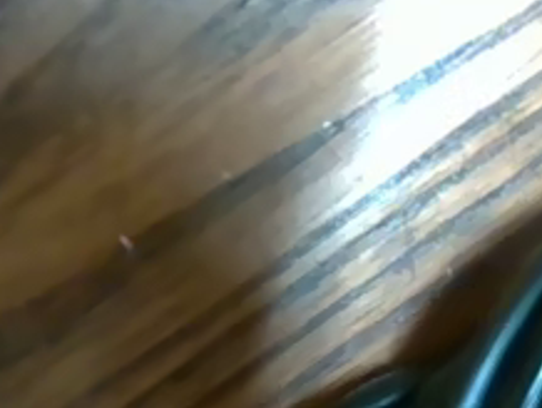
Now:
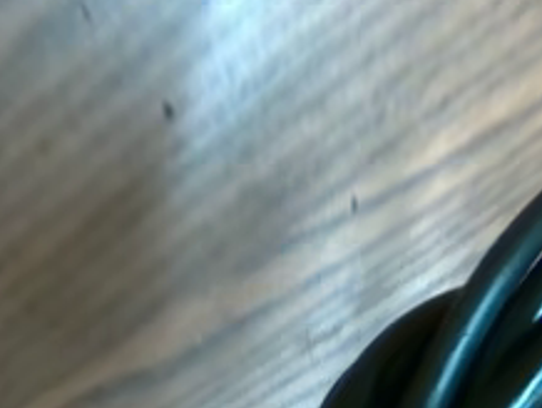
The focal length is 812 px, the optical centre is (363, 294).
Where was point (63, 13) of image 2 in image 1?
out of view
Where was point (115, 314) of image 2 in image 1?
out of view
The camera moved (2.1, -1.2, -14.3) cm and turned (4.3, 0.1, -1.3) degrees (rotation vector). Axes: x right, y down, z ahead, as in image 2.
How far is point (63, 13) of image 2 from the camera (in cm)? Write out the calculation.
In image 1: out of view, so can't triangulate
Depth by eye ~ 19.8 cm
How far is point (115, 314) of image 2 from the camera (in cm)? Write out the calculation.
In image 1: out of view, so can't triangulate
Depth by eye ~ 21.9 cm
